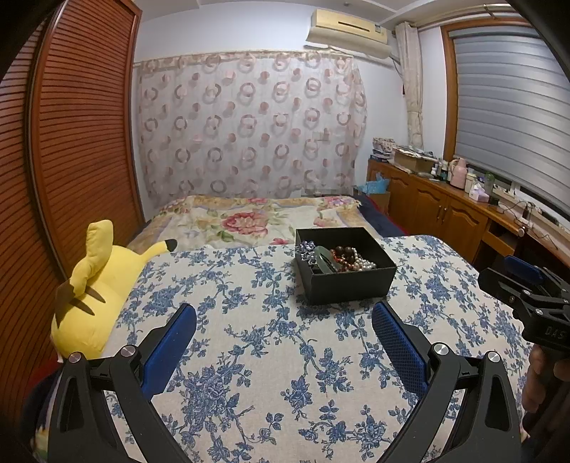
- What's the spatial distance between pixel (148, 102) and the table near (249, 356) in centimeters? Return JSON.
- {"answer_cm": 231}
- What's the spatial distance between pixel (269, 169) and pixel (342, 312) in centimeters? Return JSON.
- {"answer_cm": 197}
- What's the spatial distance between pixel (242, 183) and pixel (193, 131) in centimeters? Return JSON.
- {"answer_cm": 72}
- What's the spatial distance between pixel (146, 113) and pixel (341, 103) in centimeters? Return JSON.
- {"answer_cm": 191}
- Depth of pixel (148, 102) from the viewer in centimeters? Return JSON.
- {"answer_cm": 148}
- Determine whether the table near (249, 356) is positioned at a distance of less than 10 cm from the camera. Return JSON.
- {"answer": false}
